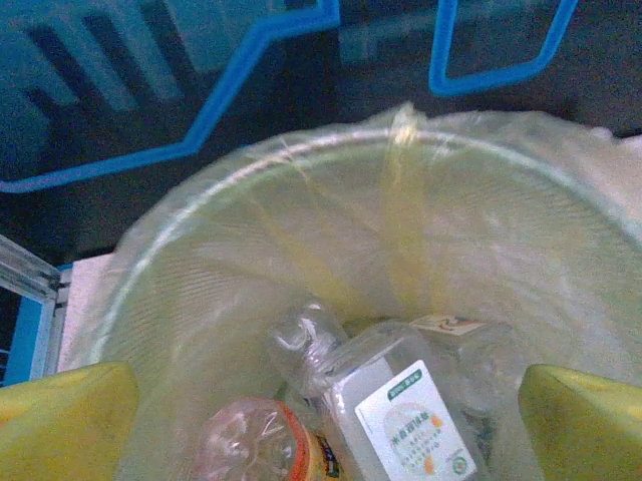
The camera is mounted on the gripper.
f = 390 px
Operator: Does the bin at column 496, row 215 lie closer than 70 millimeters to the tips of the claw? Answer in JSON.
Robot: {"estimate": false}
